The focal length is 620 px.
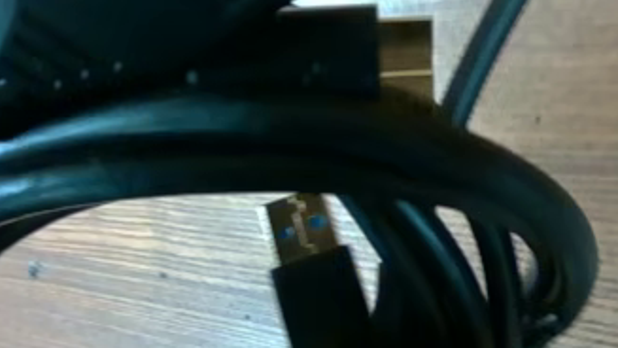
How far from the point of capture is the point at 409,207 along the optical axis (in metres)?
0.08

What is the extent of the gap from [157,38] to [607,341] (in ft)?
0.52

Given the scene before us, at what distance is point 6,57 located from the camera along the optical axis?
6.6 centimetres

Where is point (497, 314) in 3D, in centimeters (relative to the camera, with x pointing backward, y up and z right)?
(-8.9, -2.1, 2.8)

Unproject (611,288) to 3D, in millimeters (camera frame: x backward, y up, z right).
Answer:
(-166, -33, 86)

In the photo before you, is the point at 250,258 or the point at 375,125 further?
the point at 250,258

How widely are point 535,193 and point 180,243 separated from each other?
0.676 ft

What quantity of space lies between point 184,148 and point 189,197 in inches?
7.63

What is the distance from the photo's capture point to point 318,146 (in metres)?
0.07

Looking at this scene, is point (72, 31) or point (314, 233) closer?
point (72, 31)

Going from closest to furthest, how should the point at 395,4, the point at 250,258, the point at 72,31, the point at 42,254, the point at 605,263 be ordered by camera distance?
the point at 72,31 → the point at 605,263 → the point at 395,4 → the point at 250,258 → the point at 42,254

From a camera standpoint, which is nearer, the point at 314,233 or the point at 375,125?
the point at 375,125

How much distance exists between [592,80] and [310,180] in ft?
0.40

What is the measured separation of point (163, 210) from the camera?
269mm

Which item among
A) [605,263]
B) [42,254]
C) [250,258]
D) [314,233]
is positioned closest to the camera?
[314,233]

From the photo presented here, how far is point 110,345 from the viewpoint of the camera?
30.8 cm

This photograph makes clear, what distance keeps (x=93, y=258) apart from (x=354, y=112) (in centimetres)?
26.2

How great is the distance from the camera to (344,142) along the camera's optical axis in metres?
0.07

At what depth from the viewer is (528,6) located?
6.48 inches

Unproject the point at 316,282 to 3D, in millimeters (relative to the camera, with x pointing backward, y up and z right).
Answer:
(-88, -15, 1)

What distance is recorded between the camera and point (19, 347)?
1.167 ft

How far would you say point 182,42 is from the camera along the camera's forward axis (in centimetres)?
6.6

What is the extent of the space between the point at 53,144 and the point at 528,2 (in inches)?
5.39
